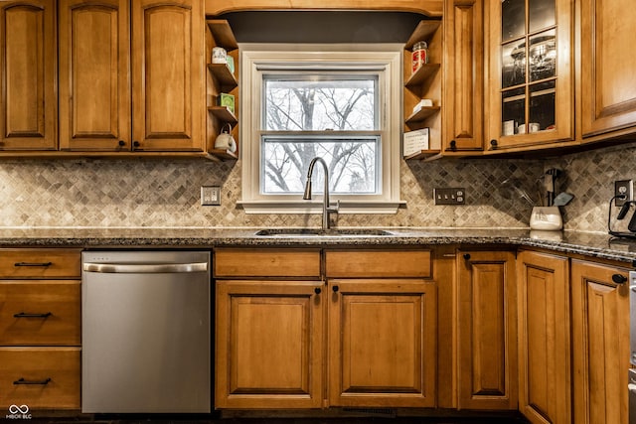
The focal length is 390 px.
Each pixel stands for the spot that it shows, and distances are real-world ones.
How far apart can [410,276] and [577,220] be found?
1.11 meters

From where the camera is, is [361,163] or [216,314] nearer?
[216,314]

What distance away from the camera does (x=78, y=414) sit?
1910mm

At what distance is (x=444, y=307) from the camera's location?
185 cm

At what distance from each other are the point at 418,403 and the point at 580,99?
1.59m

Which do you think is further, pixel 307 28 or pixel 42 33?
pixel 307 28

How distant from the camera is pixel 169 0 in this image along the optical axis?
2094 millimetres

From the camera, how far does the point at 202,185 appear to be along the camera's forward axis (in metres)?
2.48

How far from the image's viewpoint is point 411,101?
2496 mm

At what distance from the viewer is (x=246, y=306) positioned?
183cm

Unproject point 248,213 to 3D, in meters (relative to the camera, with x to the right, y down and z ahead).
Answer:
(-0.45, 0.01, 2.49)

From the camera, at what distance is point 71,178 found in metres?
2.46

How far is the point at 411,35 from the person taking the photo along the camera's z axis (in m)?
2.42

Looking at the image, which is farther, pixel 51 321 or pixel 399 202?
pixel 399 202

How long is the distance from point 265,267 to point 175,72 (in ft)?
3.86

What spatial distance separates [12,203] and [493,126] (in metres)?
2.93

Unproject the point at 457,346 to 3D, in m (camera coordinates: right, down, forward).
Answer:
(0.67, 0.64, 1.84)

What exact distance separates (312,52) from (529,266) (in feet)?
5.89

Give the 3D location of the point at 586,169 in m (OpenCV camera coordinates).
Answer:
(1.50, -0.24, 2.14)

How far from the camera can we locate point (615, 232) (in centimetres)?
175

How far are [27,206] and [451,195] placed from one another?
2713 mm
